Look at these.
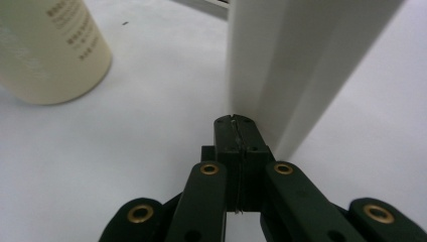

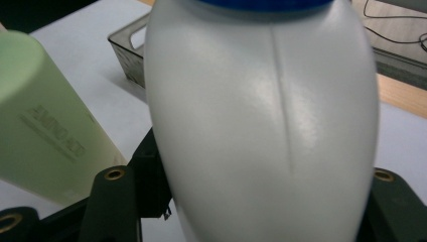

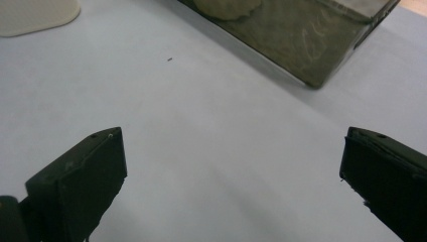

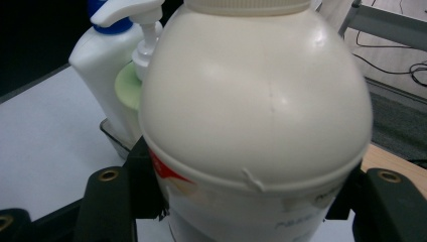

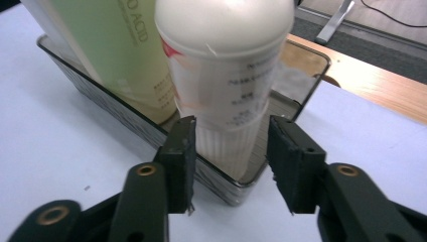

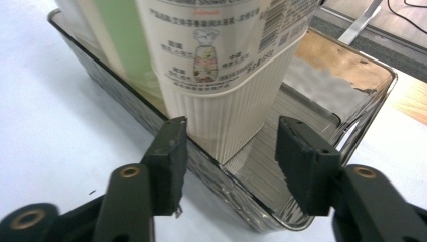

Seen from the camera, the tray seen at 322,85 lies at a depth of 22.5 centimetres.
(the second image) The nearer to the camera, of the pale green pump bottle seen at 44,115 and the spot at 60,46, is the pale green pump bottle seen at 44,115.
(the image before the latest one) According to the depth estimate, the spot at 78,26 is 14.4 centimetres from the camera.
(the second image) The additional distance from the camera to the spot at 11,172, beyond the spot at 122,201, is 7.8 centimetres.
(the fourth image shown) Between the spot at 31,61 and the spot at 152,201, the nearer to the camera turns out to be the spot at 152,201.
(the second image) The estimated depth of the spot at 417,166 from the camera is 27.9 centimetres.
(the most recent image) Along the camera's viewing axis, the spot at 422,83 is 28.9 centimetres out.
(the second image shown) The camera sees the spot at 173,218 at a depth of 24.6 centimetres.
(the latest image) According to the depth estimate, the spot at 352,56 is 18.6 centimetres from the camera.
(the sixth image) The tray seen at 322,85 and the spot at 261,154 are 9.5 centimetres apart.
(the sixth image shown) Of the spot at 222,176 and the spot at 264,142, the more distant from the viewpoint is the spot at 264,142.
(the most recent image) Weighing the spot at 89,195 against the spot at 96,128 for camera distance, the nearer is the spot at 89,195.
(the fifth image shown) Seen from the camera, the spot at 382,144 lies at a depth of 24.0 centimetres.
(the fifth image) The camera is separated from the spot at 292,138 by 8.3 centimetres.
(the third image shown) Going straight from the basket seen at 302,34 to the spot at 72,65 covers 22.6 centimetres.
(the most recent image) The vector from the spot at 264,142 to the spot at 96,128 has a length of 17.2 centimetres.
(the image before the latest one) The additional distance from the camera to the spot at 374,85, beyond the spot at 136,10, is 16.4 centimetres.
